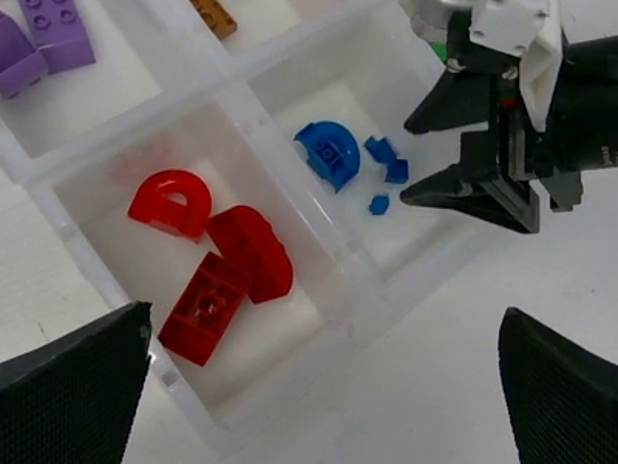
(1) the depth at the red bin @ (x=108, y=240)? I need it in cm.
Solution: 38.8 cm
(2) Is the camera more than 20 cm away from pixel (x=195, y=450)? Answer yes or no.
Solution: yes
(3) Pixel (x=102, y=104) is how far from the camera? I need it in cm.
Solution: 40.8 cm
